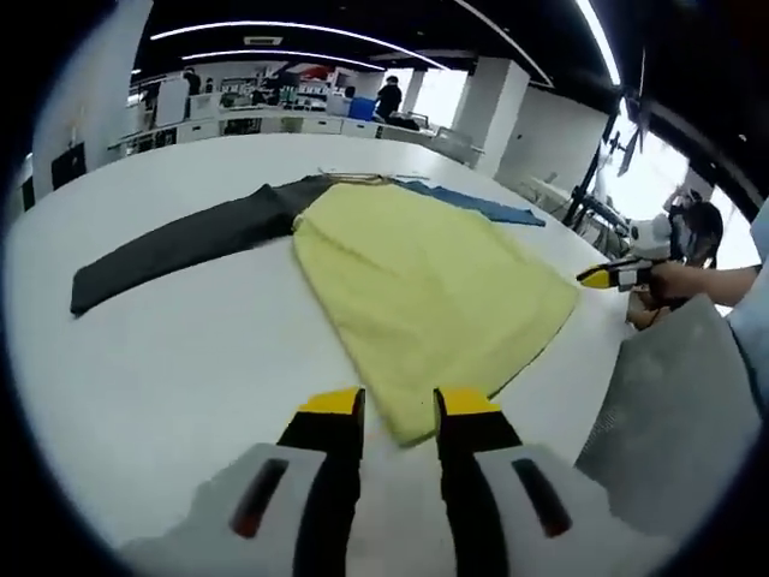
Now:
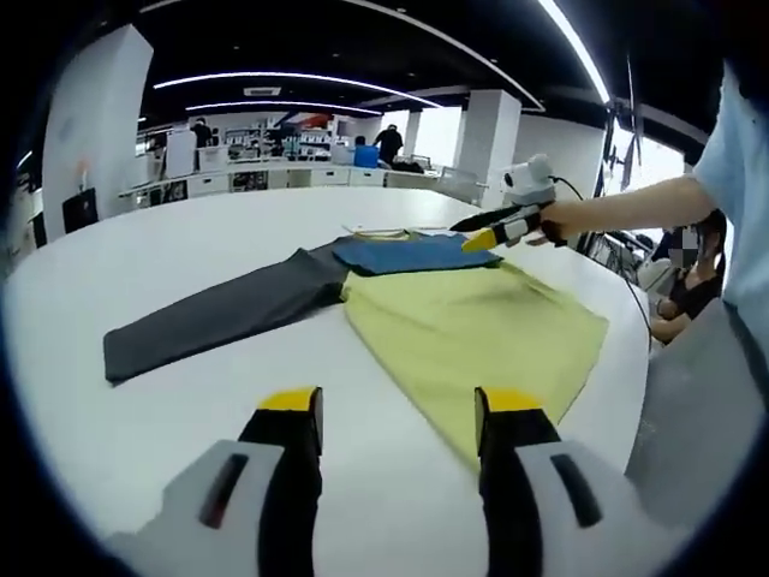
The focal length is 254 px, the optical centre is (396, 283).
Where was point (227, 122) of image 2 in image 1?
[224, 70]
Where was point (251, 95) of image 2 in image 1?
[251, 44]
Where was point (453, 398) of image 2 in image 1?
[385, 339]
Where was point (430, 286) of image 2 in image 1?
[390, 227]
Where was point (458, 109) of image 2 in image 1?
[464, 74]
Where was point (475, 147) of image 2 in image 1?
[476, 112]
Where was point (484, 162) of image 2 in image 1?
[483, 128]
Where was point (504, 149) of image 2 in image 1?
[505, 119]
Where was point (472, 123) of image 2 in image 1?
[477, 89]
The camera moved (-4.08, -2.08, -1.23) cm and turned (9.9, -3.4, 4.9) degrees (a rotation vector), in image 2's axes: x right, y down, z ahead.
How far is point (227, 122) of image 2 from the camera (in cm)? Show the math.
Match in image 1: (224, 70)
Lens distortion: too large to triangulate
Depth: about 428.2 cm
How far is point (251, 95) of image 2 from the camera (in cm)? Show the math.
Match in image 1: (251, 44)
Lens distortion: too large to triangulate
Depth: about 395.1 cm
